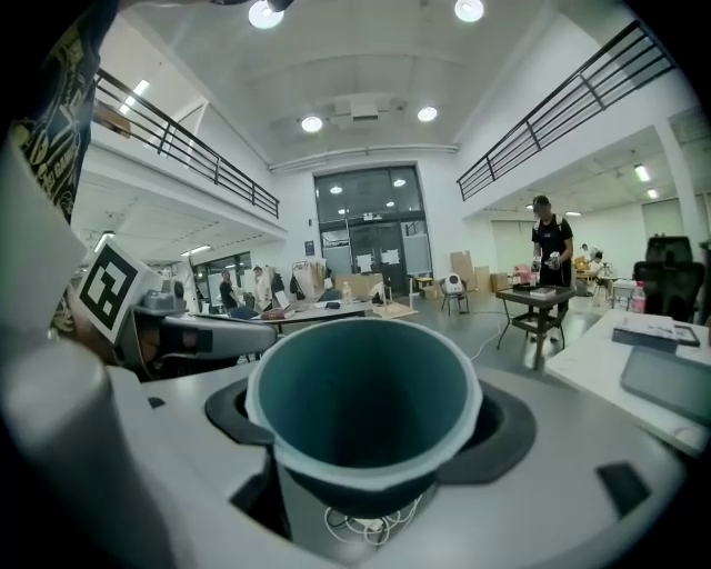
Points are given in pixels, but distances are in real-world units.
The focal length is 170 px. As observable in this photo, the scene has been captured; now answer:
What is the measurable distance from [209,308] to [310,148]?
6262 mm

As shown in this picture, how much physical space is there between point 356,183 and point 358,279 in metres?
3.167

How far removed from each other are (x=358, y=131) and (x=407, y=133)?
1500 mm

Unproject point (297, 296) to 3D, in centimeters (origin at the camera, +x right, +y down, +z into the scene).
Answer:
(-185.0, 45.5, 475.5)

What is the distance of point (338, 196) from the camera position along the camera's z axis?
16.830 ft

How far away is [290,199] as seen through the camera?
4844 millimetres

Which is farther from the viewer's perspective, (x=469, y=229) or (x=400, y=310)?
(x=469, y=229)

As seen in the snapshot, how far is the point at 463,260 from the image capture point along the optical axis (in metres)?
4.633

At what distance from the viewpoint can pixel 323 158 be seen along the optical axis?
4.543 meters

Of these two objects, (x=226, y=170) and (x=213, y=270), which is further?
(x=213, y=270)

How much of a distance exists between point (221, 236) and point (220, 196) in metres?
2.270

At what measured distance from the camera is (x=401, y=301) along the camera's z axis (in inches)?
179.35

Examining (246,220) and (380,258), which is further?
(380,258)

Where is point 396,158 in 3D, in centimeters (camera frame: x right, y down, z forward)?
(114.8, -393.7, 467.9)

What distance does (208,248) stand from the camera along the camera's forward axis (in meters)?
3.884

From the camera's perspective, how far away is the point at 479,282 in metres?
4.778

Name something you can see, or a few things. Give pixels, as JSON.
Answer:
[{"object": "teal cup", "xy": [367, 423]}]

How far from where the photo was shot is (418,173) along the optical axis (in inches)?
190.54
